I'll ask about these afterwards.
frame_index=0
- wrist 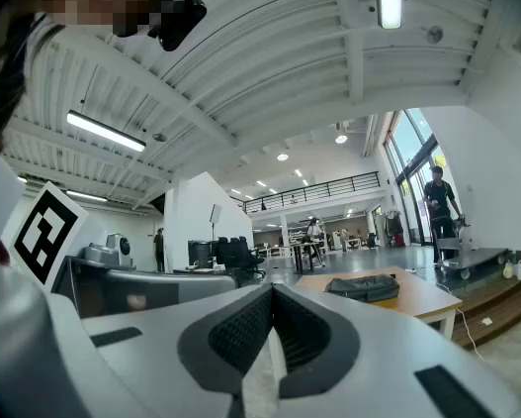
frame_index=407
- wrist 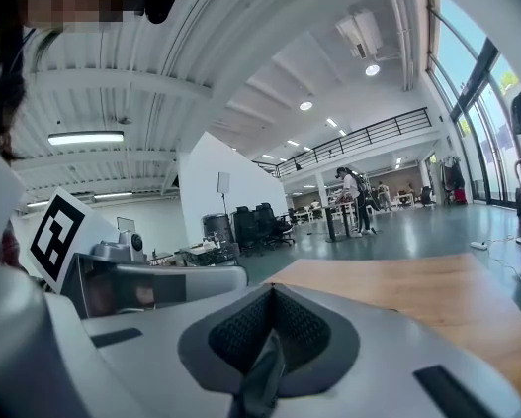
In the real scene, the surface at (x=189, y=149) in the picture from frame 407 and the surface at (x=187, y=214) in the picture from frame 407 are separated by 1.31 m, point to point.
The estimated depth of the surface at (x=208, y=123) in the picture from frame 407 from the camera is 2.11 m.
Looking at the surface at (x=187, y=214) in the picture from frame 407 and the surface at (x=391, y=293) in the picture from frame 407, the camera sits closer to the surface at (x=391, y=293) in the picture from frame 407.
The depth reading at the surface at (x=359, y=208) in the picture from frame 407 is 2.68 m.
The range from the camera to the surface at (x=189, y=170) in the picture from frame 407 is 3.00 m.
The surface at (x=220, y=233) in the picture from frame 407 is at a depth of 3.18 m.
